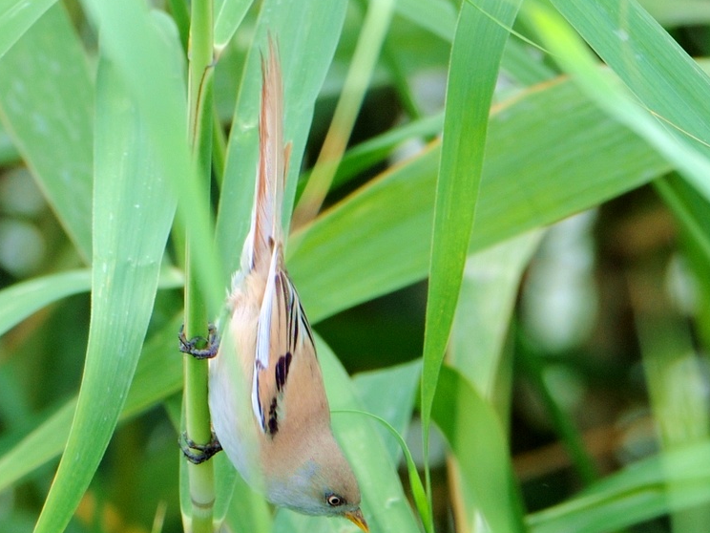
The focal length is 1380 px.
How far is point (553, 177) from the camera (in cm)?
46.2
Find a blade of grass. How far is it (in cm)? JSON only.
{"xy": [114, 269], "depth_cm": 38.5}
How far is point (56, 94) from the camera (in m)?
0.502
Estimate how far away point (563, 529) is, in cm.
51.2
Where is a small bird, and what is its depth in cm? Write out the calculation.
Position in the image: (273, 356)
Endpoints: (269, 39), (292, 509)
Size in the image = √((292 - 269)² + (509 - 39)²) = 471 px
True size ≈ 15.8 cm
Distance = focal length · true size / size in the image = 1380 · 15.8 / 471 = 46.3 cm
